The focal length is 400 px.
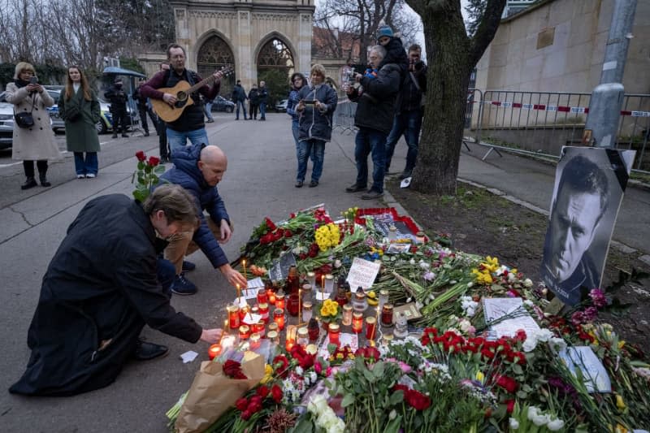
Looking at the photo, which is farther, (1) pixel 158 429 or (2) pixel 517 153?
(2) pixel 517 153

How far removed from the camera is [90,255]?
7.15 feet

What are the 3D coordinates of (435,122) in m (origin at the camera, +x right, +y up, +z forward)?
(1.68, 1.43, 6.13)

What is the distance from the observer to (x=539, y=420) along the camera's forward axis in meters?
1.77

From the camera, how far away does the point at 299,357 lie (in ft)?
7.50

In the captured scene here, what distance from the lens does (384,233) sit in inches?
172

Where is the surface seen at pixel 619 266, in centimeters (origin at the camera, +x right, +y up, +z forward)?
(300, -51, 412)

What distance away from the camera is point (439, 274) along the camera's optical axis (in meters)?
3.53

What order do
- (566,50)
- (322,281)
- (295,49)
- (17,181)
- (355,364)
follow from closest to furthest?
(355,364), (322,281), (17,181), (566,50), (295,49)

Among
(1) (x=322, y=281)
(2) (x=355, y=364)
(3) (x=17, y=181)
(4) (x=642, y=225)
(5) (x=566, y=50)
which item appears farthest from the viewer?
(5) (x=566, y=50)

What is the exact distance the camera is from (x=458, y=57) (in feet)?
19.3

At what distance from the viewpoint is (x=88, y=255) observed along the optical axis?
2.18 metres

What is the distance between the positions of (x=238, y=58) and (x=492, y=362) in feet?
128

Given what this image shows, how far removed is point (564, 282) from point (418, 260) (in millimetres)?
1265

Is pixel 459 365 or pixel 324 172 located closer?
pixel 459 365

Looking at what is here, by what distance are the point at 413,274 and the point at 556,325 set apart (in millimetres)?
1209

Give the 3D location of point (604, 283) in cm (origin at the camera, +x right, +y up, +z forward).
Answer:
(262, -63, 379)

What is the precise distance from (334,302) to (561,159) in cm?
203

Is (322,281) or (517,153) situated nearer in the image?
(322,281)

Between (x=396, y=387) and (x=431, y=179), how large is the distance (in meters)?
4.79

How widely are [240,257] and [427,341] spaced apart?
2.45 metres

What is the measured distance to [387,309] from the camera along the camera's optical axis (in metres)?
3.10

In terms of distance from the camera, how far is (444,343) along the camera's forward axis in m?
2.37
